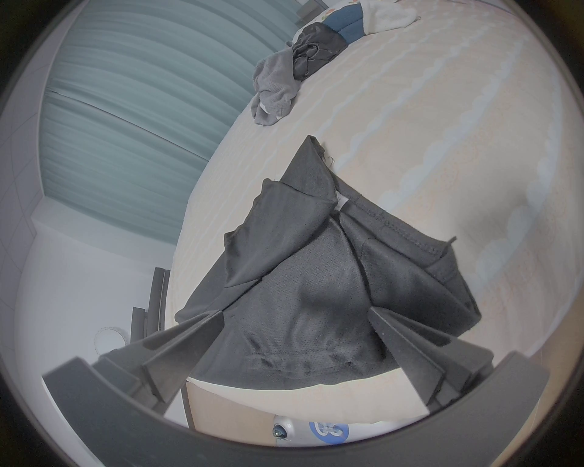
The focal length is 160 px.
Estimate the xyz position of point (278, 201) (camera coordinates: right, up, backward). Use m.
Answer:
(-0.017, 0.041, -0.200)

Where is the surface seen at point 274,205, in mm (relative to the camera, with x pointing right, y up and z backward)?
(-23, 37, -205)

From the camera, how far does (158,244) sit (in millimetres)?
2015

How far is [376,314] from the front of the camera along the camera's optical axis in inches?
2.99

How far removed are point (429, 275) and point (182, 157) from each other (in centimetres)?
192.9

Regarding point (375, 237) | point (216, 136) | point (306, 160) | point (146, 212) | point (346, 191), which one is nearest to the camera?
point (375, 237)

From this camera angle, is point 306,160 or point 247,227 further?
point 247,227

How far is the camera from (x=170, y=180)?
145.6cm

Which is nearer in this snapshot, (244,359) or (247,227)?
(244,359)

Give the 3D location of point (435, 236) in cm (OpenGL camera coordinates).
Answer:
(9.1, -0.2, -7.8)

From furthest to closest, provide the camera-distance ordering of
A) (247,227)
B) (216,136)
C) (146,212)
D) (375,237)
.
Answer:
(146,212) > (216,136) > (247,227) > (375,237)

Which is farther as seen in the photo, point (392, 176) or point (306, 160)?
point (306, 160)

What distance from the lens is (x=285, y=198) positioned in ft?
0.623

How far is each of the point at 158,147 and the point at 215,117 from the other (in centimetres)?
67.3

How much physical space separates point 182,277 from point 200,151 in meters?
1.365

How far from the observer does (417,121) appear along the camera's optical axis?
0.100 metres

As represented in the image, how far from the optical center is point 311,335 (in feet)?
0.353

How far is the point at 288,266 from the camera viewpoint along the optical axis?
0.154m

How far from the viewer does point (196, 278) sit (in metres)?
0.418

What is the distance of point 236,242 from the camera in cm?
24.8

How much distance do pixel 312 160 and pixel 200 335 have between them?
0.183 m

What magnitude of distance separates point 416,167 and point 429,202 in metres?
0.032

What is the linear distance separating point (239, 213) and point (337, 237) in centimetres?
22.9
